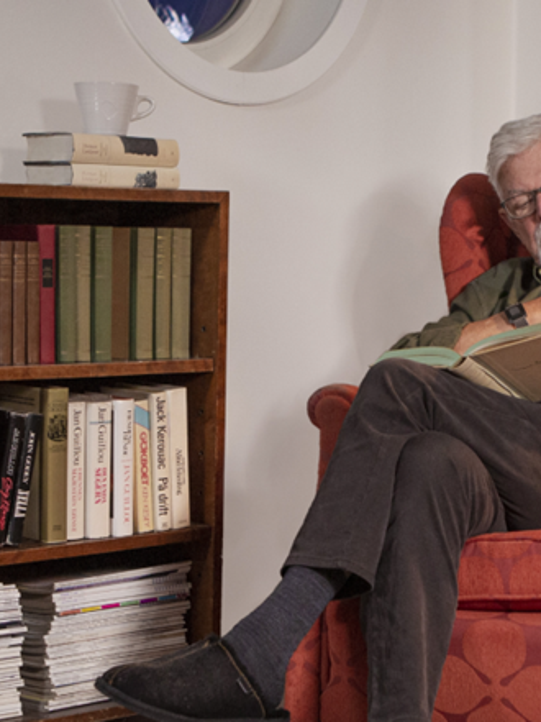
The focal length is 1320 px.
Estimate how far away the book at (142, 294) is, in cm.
218.4
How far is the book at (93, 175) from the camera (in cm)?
210.2
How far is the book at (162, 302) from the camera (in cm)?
220.9
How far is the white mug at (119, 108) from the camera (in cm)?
216.8
